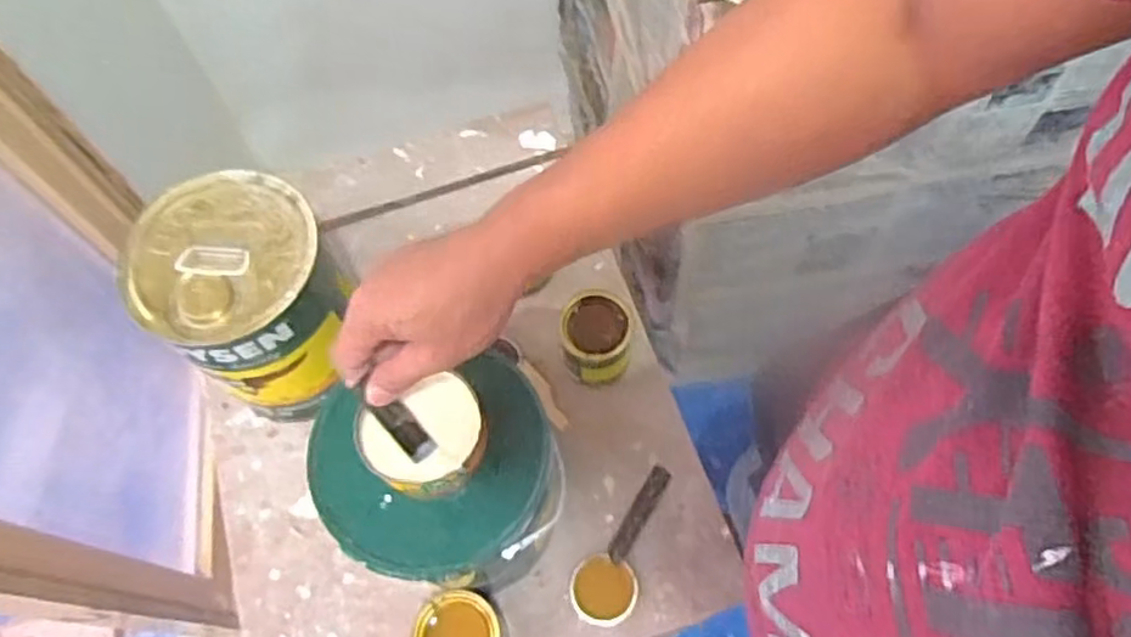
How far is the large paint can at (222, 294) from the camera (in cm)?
71.8
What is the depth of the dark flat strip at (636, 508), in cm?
74.5
